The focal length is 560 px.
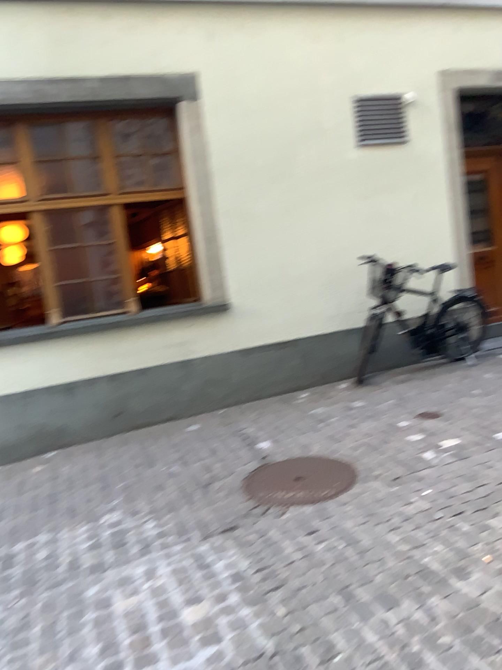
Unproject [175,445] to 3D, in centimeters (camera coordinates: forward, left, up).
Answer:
(450, 60, -95)

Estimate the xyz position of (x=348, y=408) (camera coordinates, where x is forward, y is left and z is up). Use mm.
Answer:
(4773, -840, -691)

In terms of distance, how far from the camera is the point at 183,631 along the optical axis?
2.14 meters

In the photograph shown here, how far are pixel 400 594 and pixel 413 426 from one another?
6.79 feet

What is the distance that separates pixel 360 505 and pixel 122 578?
4.16 feet

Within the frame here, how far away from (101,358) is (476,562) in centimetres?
358

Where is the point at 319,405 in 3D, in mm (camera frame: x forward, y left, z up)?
(4988, -620, -699)

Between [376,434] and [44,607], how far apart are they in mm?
2453

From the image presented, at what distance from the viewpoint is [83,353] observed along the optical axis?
490 centimetres

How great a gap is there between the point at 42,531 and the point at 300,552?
1.65 metres

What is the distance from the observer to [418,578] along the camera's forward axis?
7.24ft

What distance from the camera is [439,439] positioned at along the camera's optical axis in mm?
3748

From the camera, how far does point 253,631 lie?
81.5 inches

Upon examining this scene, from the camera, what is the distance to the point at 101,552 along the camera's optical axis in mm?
2920

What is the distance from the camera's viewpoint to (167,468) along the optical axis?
157 inches

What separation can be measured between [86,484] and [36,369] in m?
1.33

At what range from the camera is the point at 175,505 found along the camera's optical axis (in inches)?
133

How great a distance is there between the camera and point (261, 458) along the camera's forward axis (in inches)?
155
